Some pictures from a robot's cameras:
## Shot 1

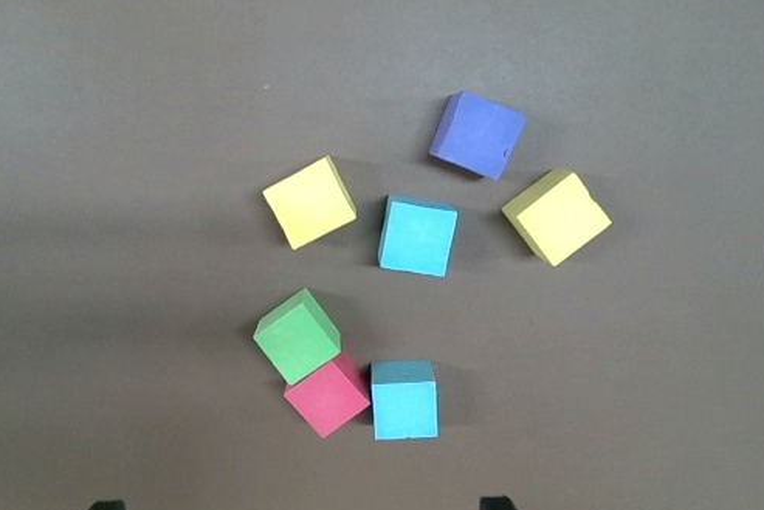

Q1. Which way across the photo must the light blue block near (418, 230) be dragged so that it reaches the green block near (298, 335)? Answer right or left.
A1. left

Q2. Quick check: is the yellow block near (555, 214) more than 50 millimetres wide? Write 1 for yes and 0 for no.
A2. 1

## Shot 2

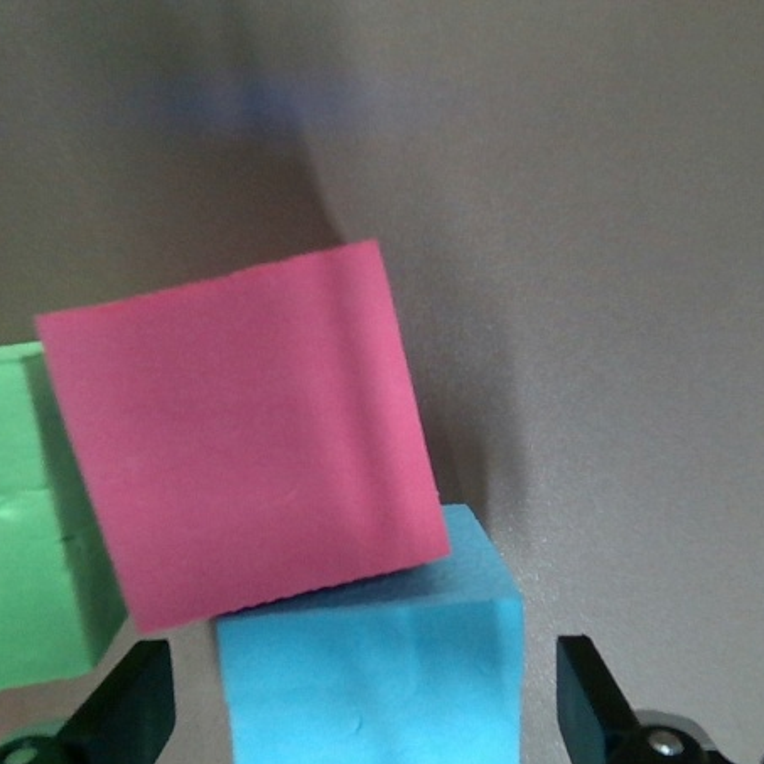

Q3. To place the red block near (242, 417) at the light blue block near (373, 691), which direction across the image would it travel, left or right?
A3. right

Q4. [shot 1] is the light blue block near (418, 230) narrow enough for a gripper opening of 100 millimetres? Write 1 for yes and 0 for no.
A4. 1

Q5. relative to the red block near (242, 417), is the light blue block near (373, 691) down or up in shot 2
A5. down

